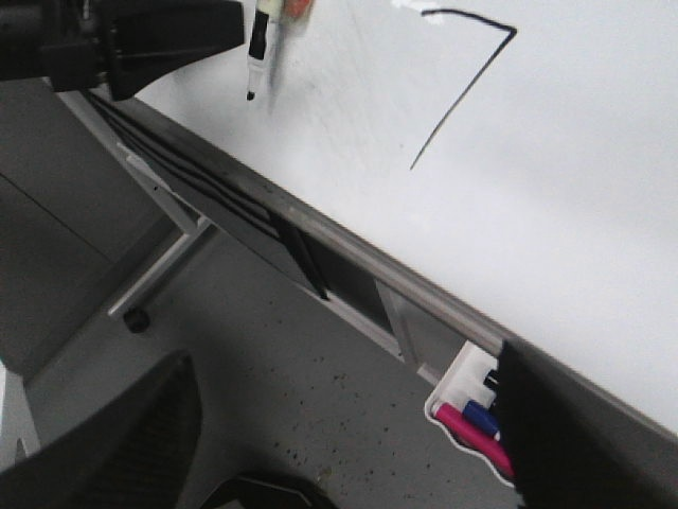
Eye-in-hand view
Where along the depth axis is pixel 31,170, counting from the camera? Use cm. 107 centimetres from the camera.
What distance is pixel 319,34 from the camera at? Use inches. Roughly 13 inches.
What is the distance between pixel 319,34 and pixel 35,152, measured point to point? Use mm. Best guess: 945 millimetres.
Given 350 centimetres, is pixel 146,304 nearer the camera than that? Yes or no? Yes.
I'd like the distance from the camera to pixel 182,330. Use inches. 53 inches, roughly.
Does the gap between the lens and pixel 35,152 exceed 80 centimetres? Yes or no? Yes.
